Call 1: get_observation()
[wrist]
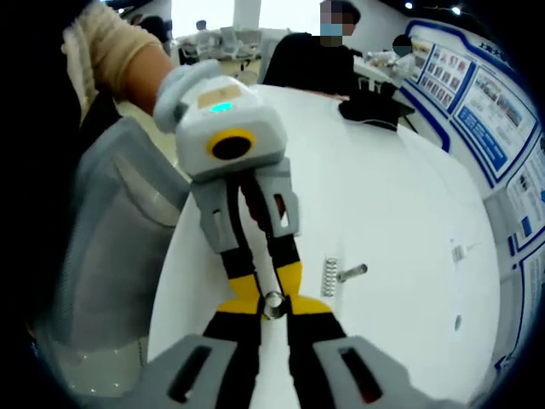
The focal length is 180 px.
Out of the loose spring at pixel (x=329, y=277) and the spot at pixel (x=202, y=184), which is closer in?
the spot at pixel (x=202, y=184)
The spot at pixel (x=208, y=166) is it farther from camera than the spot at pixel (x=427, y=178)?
no
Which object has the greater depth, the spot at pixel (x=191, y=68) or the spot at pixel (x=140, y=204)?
the spot at pixel (x=140, y=204)
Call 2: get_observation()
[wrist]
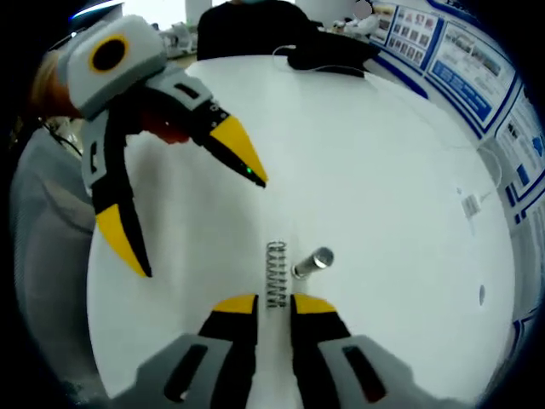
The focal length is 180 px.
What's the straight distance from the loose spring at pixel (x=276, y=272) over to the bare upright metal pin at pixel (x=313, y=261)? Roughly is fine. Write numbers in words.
six centimetres
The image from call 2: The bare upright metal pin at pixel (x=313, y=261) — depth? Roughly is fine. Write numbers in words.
nine centimetres
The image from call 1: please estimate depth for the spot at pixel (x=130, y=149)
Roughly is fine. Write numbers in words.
seventeen centimetres
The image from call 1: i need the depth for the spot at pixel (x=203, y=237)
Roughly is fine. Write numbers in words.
twenty-three centimetres
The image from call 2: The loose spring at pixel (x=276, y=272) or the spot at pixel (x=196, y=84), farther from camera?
the loose spring at pixel (x=276, y=272)
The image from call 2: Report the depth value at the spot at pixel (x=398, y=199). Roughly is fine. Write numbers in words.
eighteen centimetres
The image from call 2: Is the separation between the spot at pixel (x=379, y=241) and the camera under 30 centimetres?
yes
